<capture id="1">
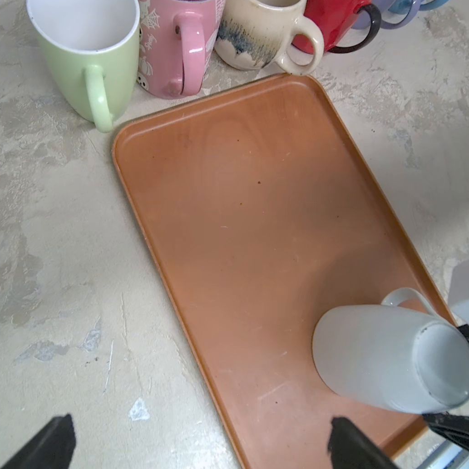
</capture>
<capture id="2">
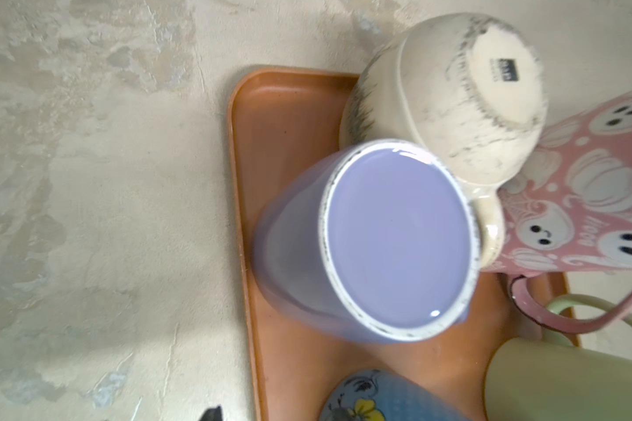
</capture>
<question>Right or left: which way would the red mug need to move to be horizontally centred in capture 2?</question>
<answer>left</answer>
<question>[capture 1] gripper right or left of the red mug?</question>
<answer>left</answer>
